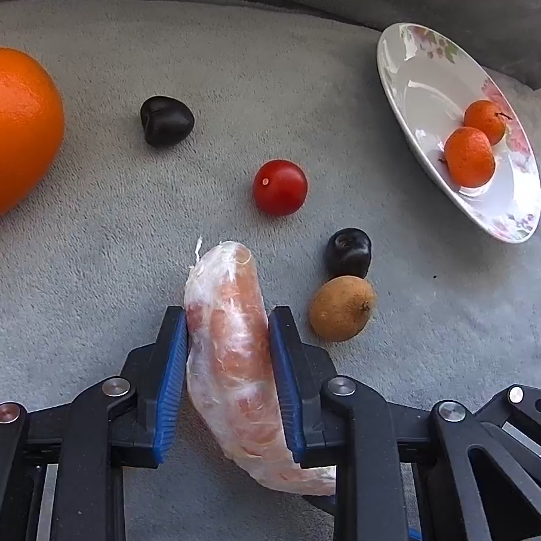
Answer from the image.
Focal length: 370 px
- I'm about to grab the small red tomato located at column 280, row 186. How wide is it, in centimetres? Answer in JSON.
- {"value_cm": 2.5}
- How far off is the brown fruit located at column 340, row 310 from whoever took this picture, in centimetres? Answer in JSON.
- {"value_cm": 13.9}
- Which one's further back, the flowered plate or the small red tomato located at column 280, row 186? Answer in JSON.
- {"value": "flowered plate"}
